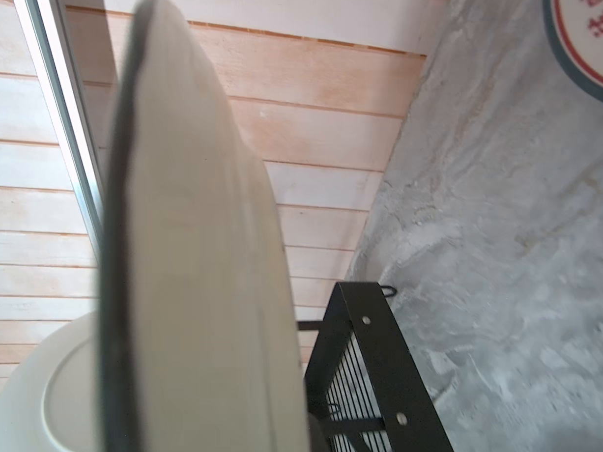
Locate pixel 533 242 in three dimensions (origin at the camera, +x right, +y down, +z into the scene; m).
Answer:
(0.154, 0.012, 0.238)

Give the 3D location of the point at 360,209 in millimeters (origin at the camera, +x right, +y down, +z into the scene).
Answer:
(84, -22, 511)

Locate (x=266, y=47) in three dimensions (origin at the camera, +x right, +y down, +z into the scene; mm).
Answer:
(-41, -177, 363)

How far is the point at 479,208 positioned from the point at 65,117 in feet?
1.311

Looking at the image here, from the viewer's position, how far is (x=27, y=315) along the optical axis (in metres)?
0.560

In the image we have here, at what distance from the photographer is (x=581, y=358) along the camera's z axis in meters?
0.204

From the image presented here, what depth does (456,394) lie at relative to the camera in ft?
0.974

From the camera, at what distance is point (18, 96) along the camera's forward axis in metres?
0.349

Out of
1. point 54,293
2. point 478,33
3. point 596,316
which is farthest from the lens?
point 54,293

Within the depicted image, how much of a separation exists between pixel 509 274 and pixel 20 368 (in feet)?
1.318

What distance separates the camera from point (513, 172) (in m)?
0.257

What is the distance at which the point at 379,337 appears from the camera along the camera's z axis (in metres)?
0.338

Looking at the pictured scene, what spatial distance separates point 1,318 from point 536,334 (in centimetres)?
78.7

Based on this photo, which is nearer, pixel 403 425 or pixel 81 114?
pixel 403 425

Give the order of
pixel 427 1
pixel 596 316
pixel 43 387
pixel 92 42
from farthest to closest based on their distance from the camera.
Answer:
1. pixel 427 1
2. pixel 92 42
3. pixel 43 387
4. pixel 596 316

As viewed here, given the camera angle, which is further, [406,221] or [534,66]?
[406,221]

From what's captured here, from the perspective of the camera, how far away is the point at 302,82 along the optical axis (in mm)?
390

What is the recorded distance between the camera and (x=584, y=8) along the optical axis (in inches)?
8.09

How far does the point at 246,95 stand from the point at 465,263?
0.283 m

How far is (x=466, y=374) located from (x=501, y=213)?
0.421 ft

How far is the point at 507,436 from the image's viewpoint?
0.245 metres

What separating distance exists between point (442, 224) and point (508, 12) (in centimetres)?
15.9

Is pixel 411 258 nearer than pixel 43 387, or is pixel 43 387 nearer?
pixel 43 387
